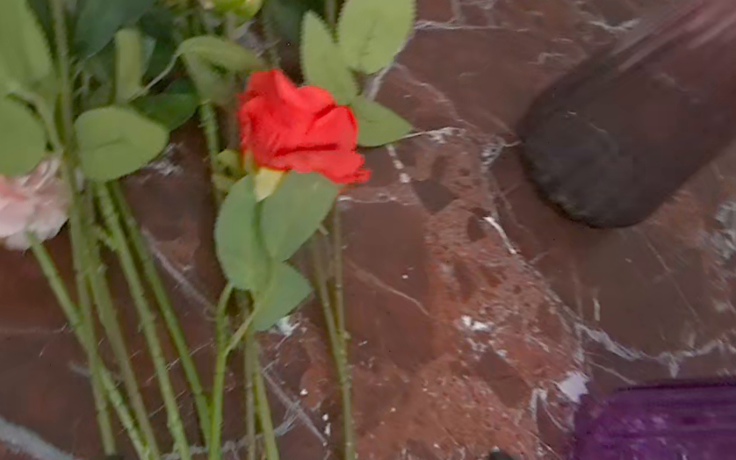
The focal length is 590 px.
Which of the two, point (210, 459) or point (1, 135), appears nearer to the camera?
point (1, 135)

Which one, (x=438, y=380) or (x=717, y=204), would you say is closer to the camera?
(x=438, y=380)

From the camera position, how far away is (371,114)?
15.12 inches

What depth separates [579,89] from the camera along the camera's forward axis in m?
0.37

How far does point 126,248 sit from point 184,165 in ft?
0.24

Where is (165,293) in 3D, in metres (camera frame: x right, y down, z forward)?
(-0.106, 0.030, 0.303)

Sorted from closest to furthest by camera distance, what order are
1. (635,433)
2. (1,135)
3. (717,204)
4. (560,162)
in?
1. (1,135)
2. (635,433)
3. (560,162)
4. (717,204)

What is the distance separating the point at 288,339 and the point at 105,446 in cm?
9.9

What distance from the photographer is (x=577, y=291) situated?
0.40m

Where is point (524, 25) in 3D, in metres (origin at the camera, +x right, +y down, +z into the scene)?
(0.126, -0.159, 0.484)

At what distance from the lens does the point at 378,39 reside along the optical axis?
0.36 metres

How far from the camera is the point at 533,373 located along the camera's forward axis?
0.37m

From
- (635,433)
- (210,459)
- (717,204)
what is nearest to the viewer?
(210,459)

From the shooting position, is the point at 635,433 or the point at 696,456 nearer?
the point at 696,456

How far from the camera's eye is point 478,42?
45.7 cm

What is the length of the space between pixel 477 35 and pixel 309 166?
9.34 inches

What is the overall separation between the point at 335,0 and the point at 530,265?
0.686ft

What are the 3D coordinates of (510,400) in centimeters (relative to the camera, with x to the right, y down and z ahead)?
(7.7, 8.6, 35.4)

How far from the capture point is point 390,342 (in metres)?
0.34

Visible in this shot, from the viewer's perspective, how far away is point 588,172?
381 millimetres

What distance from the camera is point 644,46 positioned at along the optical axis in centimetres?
33.4

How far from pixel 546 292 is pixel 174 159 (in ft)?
0.79

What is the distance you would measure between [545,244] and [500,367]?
89mm
